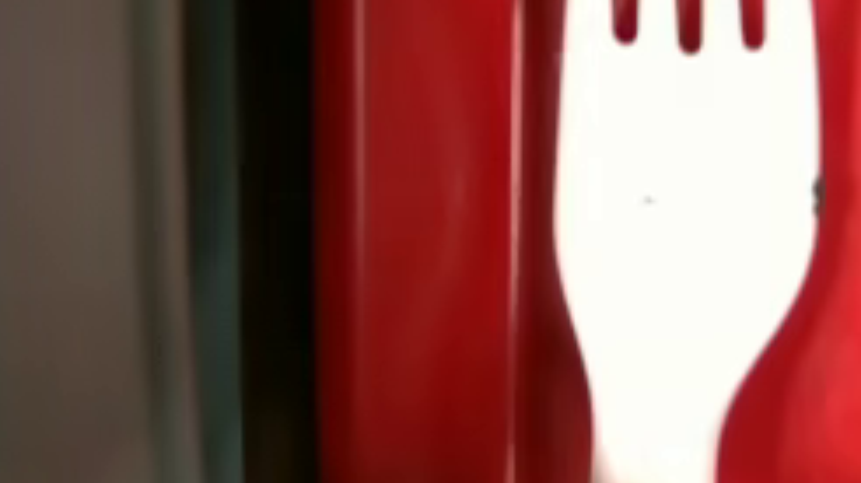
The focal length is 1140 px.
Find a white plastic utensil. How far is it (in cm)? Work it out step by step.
Pixel: (691, 124)
Endpoints: (558, 208), (817, 208)
Size in the image = 817 - 558 = 259 px
Actual size: about 2.4 cm
Distance from the camera = focal length * actual size / size in the image = 1140 * 2.4 / 259 = 10.6 cm
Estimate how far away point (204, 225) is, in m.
0.092
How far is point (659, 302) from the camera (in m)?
0.107
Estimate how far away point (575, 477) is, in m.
0.117
